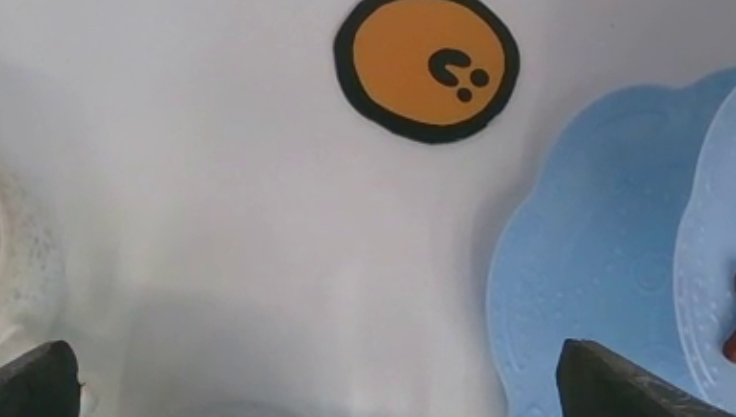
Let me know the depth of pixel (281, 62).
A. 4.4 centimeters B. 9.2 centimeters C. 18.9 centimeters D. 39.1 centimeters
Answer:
D.
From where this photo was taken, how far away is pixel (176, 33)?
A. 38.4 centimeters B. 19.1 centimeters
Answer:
A.
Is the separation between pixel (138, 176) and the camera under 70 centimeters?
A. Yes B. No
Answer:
A.
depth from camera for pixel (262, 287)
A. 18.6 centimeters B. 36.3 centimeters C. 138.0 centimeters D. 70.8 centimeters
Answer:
B.
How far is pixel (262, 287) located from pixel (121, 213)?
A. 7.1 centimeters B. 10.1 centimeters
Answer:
A.
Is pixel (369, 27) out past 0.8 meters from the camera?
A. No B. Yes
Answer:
A.
